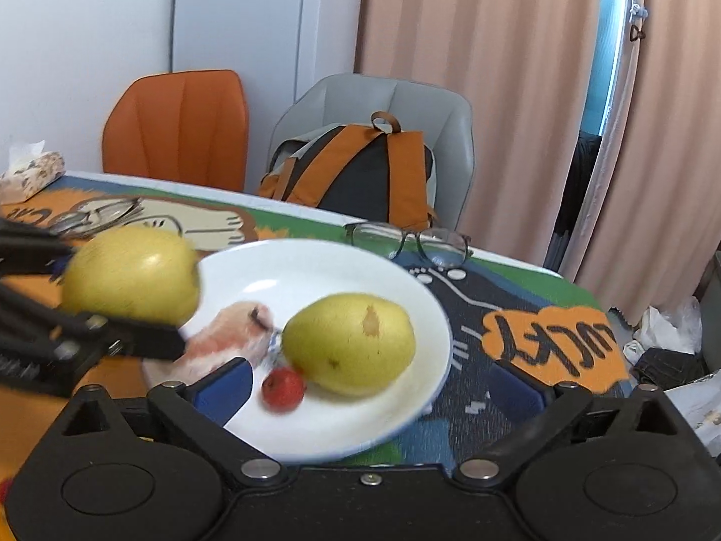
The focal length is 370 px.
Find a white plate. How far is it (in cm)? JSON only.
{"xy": [311, 422], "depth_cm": 20.3}
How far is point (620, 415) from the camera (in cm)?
6.6
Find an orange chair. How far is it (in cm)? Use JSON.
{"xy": [176, 128], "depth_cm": 94.6}
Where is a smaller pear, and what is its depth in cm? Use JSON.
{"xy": [351, 342], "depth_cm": 19.3}
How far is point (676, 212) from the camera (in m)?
1.168
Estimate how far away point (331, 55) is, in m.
1.024
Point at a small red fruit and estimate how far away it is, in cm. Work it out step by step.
Pixel: (283, 387)
Opposite edges: (265, 377), (299, 405)
Apparent size = sqrt((299 - 265)**2 + (405 - 377)**2) = 44 px
Physical size ~ 2.4 cm
Distance from the camera = focal length * physical size / apparent size = 370 * 2.4 / 44 = 20.2 cm
